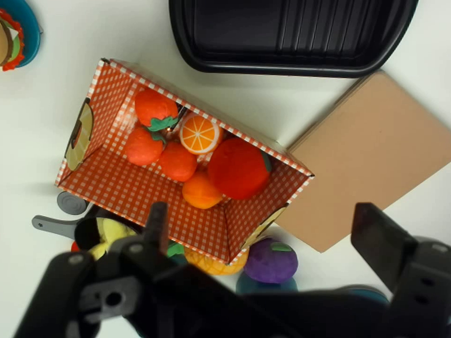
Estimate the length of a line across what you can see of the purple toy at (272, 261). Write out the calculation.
True size ~ 6.7 cm
Edges: (266, 282), (279, 241)
Size in pixels = sqrt((279 - 266)**2 + (282 - 241)**2) = 43 px
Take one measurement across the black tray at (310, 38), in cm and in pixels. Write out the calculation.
True size ~ 24.8 cm
Edges: (175, 38), (400, 38)
Size in pixels = 400 - 175 = 225 px
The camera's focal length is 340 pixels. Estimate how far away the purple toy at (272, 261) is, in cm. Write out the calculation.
Distance from the camera = focal length * true size / size in pixels = 340 * 6.7 / 43 = 53.0 cm
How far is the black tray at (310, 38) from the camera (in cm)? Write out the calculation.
Distance from the camera = focal length * true size / size in pixels = 340 * 24.8 / 225 = 37.5 cm
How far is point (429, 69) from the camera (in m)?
0.418
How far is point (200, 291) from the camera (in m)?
0.088
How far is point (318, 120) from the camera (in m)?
0.462
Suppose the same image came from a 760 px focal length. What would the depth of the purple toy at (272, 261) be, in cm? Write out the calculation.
Distance from the camera = focal length * true size / size in pixels = 760 * 6.7 / 43 = 118.4 cm
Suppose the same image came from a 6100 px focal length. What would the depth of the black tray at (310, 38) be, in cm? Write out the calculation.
Distance from the camera = focal length * true size / size in pixels = 6100 * 24.8 / 225 = 672.4 cm
